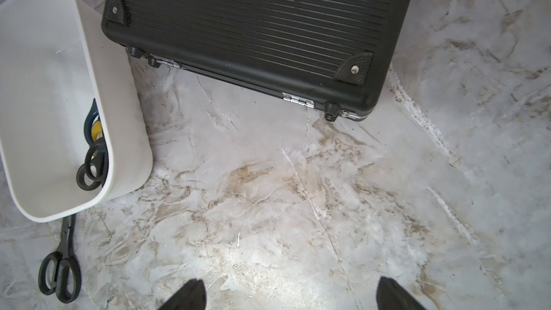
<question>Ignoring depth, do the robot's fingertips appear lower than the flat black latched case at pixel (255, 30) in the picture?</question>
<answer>yes</answer>
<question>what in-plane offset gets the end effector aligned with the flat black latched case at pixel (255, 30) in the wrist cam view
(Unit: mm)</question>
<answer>left 34 / up 107</answer>
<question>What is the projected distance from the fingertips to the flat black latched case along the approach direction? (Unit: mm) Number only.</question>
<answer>158</answer>
